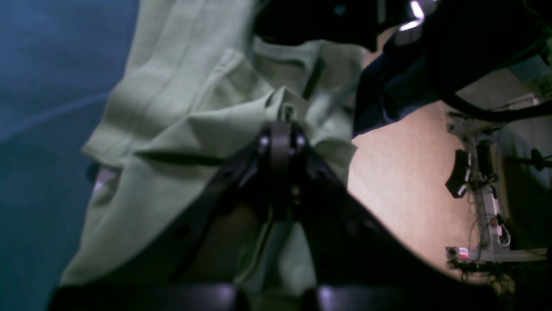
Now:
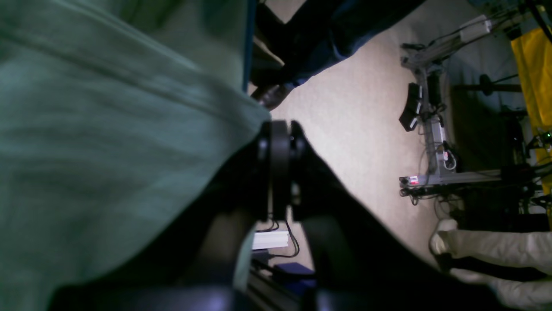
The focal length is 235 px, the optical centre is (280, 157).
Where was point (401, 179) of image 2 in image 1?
[448, 248]
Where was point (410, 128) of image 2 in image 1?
[458, 195]
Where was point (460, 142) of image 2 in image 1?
[514, 218]
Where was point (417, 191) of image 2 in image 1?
[467, 267]
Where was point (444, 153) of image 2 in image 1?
[498, 227]
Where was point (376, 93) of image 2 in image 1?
[421, 155]
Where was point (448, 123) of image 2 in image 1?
[502, 196]
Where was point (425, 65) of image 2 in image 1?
[474, 134]
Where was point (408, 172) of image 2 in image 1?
[456, 242]
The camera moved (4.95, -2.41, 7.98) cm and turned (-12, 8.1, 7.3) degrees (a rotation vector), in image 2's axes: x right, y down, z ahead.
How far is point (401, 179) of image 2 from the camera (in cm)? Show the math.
In image 1: (448, 248)
Lens distortion: small
With the camera's turn undone = (448, 248) rotated by (12, -8.1, -7.3) degrees = (402, 173)
Parallax in y = 173 - 179 = -6 px, too small to triangulate
Depth by eye ≈ 146.2 cm
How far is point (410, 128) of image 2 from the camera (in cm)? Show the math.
In image 1: (458, 195)
Lens distortion: small
With the camera's turn undone = (458, 195) rotated by (12, -8.1, -7.3) degrees = (410, 126)
Parallax in y = 126 - 128 = -2 px, too small to triangulate
Depth by eye ≈ 152.5 cm
